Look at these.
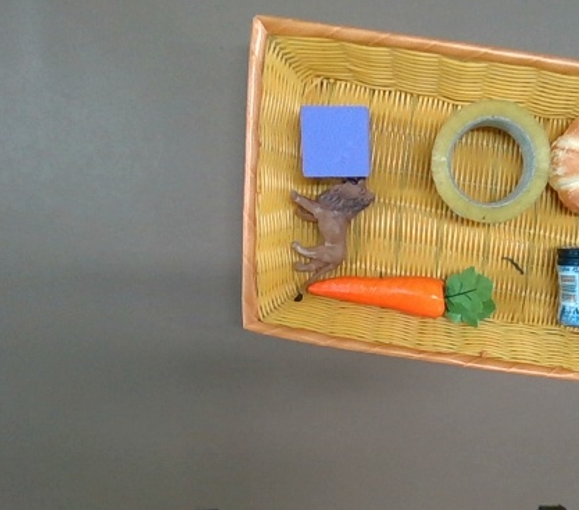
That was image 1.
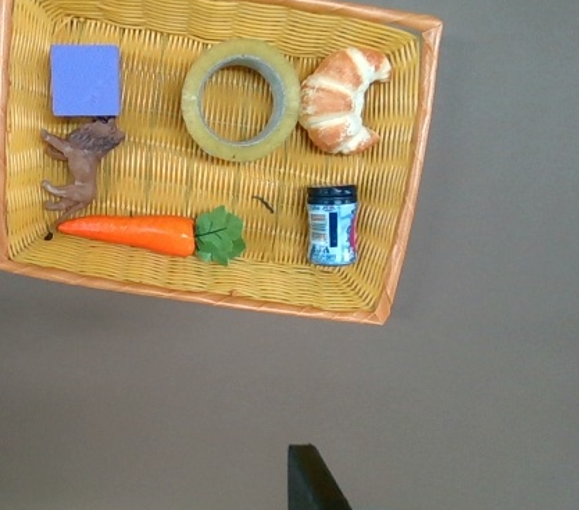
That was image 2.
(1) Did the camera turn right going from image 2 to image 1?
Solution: No
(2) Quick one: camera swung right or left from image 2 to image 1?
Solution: Left
